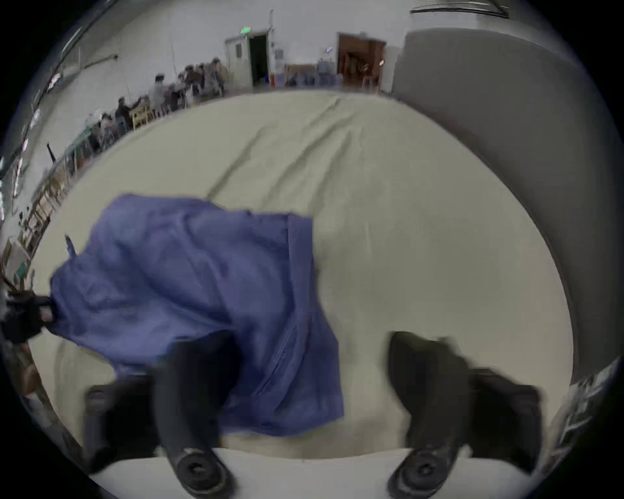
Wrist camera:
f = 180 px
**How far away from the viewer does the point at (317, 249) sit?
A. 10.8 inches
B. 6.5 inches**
B. 6.5 inches

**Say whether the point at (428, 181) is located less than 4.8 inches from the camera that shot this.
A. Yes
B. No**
B. No

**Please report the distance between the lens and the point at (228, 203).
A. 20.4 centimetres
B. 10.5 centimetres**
A. 20.4 centimetres

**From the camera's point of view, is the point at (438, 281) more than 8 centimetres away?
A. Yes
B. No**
A. Yes

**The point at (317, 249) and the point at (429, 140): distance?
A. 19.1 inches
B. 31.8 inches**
A. 19.1 inches

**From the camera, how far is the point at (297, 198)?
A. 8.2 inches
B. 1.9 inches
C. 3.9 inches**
A. 8.2 inches

